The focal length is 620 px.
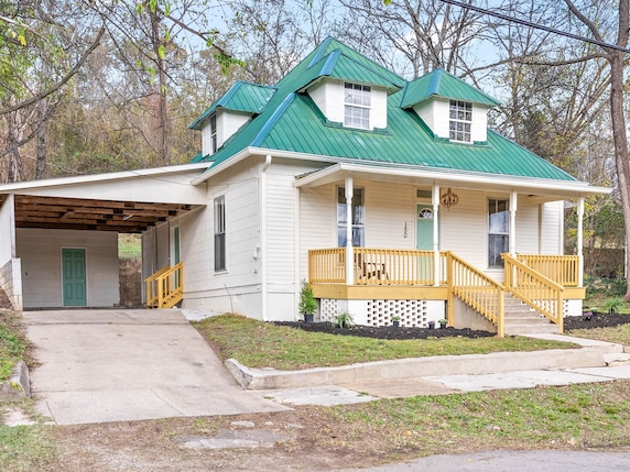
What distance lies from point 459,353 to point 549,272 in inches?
256

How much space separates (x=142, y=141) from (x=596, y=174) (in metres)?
24.2

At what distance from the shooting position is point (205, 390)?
8.20 meters

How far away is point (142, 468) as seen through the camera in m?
4.89

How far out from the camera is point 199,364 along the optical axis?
9619mm

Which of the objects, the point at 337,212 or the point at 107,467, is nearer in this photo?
the point at 107,467

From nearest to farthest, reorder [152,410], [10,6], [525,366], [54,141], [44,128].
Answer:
[152,410] < [525,366] < [10,6] < [44,128] < [54,141]

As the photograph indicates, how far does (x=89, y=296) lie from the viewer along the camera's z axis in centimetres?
2239

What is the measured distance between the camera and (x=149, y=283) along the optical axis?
19122 millimetres

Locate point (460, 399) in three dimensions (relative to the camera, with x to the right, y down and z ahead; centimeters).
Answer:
(180, 202, 758)

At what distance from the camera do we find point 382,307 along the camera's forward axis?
13.4 metres

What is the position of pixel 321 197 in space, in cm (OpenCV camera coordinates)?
(14, -90, 1434)

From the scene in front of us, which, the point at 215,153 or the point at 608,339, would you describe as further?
the point at 215,153

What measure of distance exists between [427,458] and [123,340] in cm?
704

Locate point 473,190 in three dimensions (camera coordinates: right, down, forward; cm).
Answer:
(417, -119, 1625)

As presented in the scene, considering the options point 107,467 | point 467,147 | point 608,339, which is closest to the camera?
point 107,467

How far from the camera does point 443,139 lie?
16.5 metres

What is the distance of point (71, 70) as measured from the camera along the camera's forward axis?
49.6 feet

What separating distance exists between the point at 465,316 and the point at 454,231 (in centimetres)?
325

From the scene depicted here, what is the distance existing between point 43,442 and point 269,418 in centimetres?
227

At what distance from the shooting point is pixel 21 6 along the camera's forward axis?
14.7 m

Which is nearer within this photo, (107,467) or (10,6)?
(107,467)

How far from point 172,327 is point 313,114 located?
6302 mm
